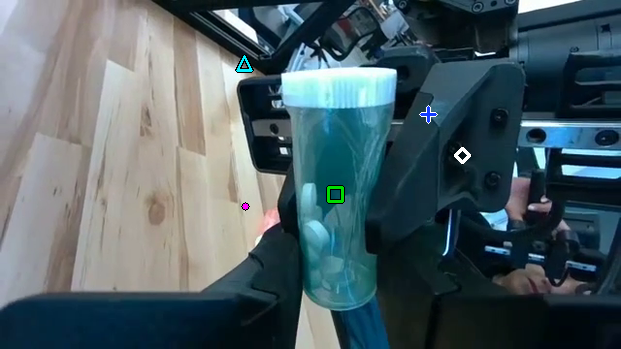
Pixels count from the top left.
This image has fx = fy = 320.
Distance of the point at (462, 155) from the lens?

0.118 m.

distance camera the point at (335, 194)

It's roughly 0.083 m from the lens.

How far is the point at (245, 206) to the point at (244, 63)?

Roughly 0.375 m.

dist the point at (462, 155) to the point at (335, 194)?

I get 0.063 m.

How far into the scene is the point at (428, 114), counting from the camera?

The depth is 0.099 m.

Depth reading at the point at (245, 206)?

Close to 0.440 m.

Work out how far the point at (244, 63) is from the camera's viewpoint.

Around 0.677 m.

